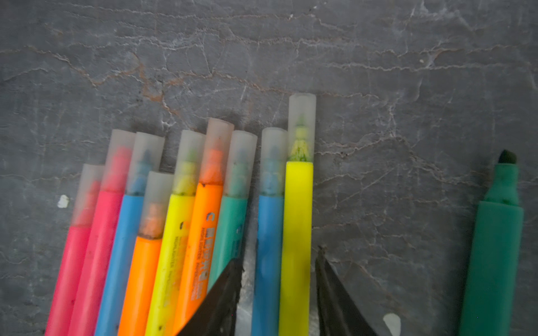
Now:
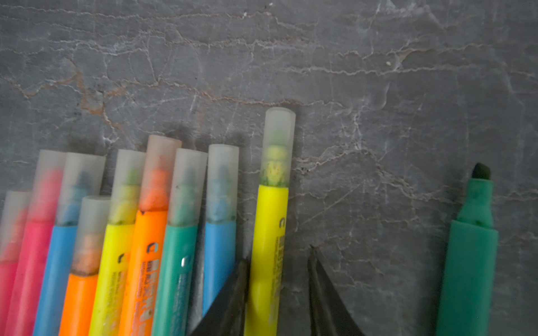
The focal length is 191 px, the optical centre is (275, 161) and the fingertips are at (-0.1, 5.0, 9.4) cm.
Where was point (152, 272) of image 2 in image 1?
[208, 238]
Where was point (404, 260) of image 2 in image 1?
[434, 236]
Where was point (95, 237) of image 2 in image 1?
[160, 206]
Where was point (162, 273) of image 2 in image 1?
[218, 239]
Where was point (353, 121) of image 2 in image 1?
[389, 112]
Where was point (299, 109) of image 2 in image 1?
[339, 100]
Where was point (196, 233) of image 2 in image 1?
[246, 206]
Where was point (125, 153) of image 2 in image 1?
[188, 133]
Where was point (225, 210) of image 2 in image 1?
[277, 185]
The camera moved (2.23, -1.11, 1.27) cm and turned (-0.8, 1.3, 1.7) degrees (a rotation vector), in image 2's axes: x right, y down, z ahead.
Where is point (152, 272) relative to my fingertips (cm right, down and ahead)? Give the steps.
In image 1: (208, 238)
Lens distortion: small
Without the rotation = (208, 238) rotated by (0.8, -1.3, -1.7) degrees = (206, 238)
Disparity in x = 206 − 152 = 54 px
Pixels from centre = 206 − 275 = -69 px
Depth = (focal length × move right − pixels from centre × move ahead) / disparity = (191 × 2.23 − (-69) × 1.27) / 54 = (425.93 − (-87.63)) / 54 = 513.56 / 54 = 9.5 cm
Right of the camera ≈ -6.2 cm
Down from the camera ≈ 5.2 cm
From the fingertips = (right, down, depth) − fingertips = (-6.2, 5.2, 9.5) − (-0.1, 5.0, 9.4) = (-6.1, 0.2, 0.1) cm
Between the fingers? no
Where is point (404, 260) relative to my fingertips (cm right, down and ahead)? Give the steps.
In image 1: (434, 236)
Lens distortion: small
Without the rotation = (434, 236) rotated by (0.8, -1.3, -1.7) degrees = (428, 227)
Disparity in y = 227 − 260 = -33 px
Pixels from centre = 227 − 161 = 66 px
Depth = (focal length × move down − pixels from centre × move ahead) / disparity = (191 × (-1.11) − 66 × 1.27) / (-33) = (-212.01 − 83.82) / (-33) = -295.83 / (-33) = 9.0 cm
Right of the camera ≈ 6.1 cm
Down from the camera ≈ 4.4 cm
From the fingertips = (right, down, depth) − fingertips = (6.1, 4.4, 9.0) − (-0.1, 5.0, 9.4) = (6.2, -0.6, -0.4) cm
Between the fingers? no
